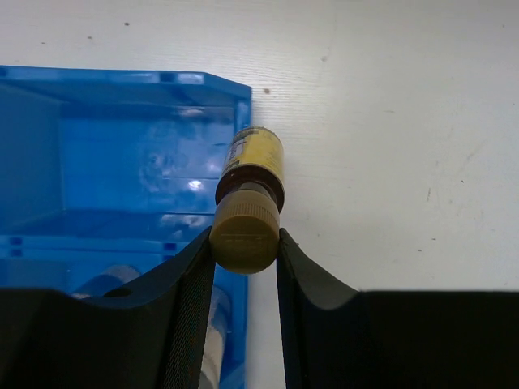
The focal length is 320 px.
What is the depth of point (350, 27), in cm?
35.4
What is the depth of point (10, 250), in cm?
27.4
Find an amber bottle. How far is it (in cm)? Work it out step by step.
Location: (254, 158)
Endpoints: (216, 195), (282, 205)
Size in the image = sqrt((282 - 216)^2 + (205 - 195)^2) = 67 px
Physical size: about 3.7 cm
Depth = focal length * physical size / size in the image = 320 * 3.7 / 67 = 17.7 cm
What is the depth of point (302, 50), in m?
0.36
